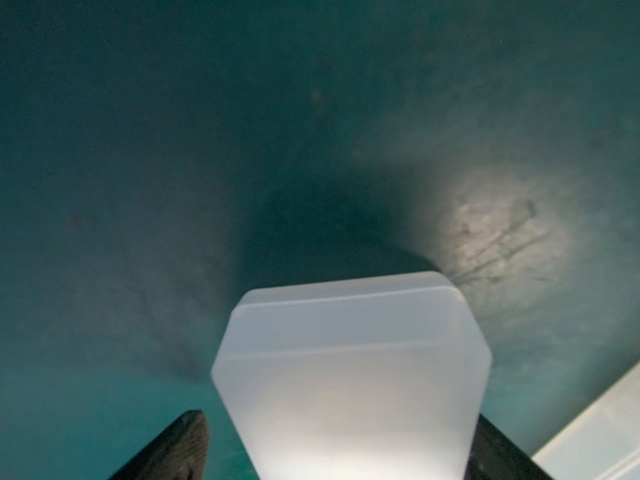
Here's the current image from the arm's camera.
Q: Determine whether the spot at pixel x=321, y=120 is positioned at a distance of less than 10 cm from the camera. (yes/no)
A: yes
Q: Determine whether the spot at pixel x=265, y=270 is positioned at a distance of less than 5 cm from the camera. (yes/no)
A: no
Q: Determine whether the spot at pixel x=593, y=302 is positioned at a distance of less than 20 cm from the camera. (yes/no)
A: yes
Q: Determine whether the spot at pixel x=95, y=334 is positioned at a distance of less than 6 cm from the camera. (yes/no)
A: no
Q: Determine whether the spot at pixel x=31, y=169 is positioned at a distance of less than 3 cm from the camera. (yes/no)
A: no
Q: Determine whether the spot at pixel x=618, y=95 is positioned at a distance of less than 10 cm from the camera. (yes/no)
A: yes
